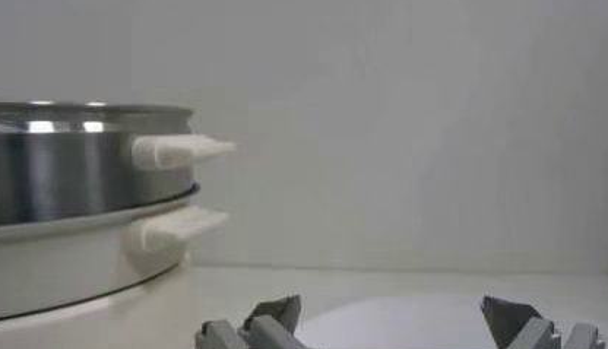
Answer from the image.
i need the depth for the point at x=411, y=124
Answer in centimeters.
63 centimeters

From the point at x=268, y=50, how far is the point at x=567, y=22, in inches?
15 inches

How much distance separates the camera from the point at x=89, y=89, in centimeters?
74 centimeters

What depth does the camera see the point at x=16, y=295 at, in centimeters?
31 centimeters

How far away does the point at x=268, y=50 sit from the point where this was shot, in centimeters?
67 centimeters

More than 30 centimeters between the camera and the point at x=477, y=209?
yes

